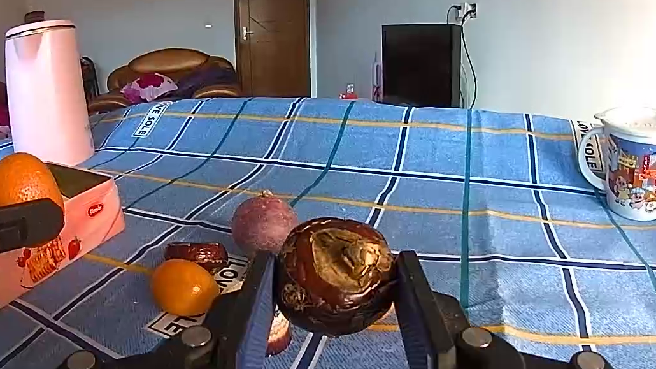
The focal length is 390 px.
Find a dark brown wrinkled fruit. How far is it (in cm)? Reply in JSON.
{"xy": [335, 276], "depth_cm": 10.6}
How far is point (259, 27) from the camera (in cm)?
431.0
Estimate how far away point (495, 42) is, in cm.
154.2
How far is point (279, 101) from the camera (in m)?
0.544
